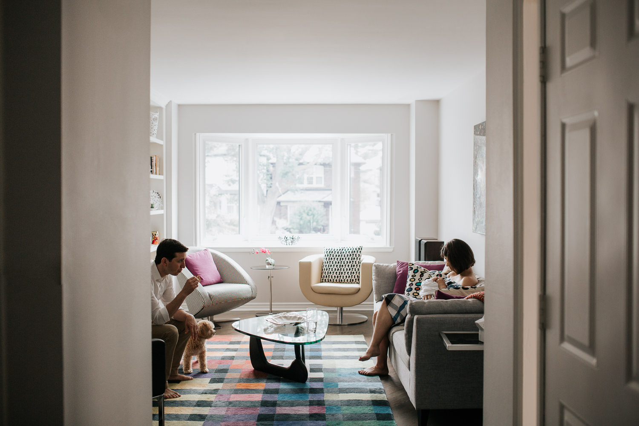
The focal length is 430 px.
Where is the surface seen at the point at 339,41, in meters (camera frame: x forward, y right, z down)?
(3.16, 0.15, -1.26)

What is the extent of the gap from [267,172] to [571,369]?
16.5 ft

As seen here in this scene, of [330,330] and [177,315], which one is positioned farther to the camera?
[330,330]

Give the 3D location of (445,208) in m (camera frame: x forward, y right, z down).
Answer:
(5.00, 1.46, -0.05)

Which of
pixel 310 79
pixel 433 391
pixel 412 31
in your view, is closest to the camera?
pixel 433 391

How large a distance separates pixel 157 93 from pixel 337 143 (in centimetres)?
234

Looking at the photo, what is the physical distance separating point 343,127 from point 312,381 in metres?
3.27

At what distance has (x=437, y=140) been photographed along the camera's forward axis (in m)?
5.23

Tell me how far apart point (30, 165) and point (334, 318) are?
4378 millimetres

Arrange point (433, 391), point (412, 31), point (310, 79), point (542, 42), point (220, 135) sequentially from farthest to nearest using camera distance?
1. point (220, 135)
2. point (310, 79)
3. point (412, 31)
4. point (433, 391)
5. point (542, 42)

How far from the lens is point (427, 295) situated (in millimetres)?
3189

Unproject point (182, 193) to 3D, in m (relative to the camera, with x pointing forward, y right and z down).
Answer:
(5.51, -1.75, -0.25)

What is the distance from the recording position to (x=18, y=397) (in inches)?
41.2

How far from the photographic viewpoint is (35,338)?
41.3 inches

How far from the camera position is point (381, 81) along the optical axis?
169 inches

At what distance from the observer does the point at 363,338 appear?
4340 millimetres

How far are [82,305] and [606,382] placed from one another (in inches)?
52.7

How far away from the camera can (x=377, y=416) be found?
2664 millimetres

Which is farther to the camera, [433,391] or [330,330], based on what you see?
[330,330]

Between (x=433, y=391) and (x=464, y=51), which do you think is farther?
(x=464, y=51)

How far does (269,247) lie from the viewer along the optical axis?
5578mm

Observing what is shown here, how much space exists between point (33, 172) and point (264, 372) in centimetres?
272

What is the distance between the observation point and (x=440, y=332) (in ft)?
7.64
